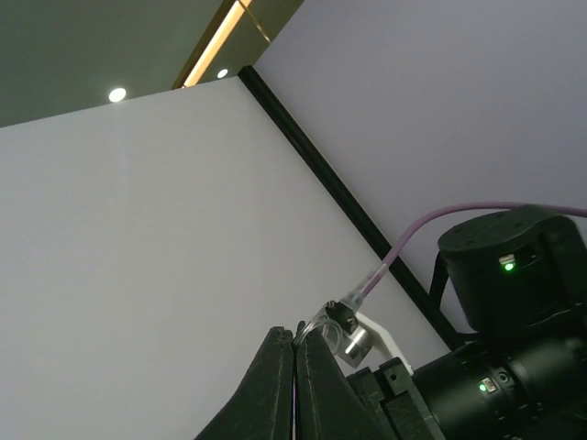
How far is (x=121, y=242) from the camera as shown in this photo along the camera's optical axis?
0.465 meters

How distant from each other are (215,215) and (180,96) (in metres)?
0.245

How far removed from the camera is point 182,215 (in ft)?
1.782

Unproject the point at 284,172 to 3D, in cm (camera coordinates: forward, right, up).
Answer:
(75.4, -2.2, 10.4)

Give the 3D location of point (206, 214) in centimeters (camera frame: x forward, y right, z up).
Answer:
(57.3, -14.0, 1.2)

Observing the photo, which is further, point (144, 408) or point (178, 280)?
point (178, 280)

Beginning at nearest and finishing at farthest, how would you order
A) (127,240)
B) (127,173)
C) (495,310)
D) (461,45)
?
(495,310)
(127,240)
(127,173)
(461,45)

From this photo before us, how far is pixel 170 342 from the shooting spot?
0.448 meters

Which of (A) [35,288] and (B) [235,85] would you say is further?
(B) [235,85]

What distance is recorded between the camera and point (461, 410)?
202mm

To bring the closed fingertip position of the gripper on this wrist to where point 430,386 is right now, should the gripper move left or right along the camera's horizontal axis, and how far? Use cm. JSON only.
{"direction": "right", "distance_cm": 8.1}

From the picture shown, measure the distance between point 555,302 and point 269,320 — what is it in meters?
0.421

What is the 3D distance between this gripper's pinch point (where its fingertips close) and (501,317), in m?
0.157

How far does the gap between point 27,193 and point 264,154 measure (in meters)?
0.420

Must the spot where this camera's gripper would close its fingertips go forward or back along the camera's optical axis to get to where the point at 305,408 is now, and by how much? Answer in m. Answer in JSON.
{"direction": "back", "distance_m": 0.036}

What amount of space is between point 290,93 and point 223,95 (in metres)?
0.156

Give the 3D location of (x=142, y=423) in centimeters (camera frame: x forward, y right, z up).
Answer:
(39.1, -16.8, -22.1)

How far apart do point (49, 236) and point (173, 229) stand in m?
0.154

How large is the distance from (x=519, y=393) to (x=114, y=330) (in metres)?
0.399

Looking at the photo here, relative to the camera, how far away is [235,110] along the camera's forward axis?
73.9 cm

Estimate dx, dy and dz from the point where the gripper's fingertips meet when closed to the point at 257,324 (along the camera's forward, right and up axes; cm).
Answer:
(44.6, -5.8, -12.1)

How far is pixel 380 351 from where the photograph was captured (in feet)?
0.808

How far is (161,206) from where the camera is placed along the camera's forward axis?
52.7 centimetres

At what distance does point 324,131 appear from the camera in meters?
0.805

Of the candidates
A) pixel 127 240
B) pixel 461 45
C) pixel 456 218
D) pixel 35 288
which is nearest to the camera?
pixel 35 288

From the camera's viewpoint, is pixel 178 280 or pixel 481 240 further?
pixel 178 280

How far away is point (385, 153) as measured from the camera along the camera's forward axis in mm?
757
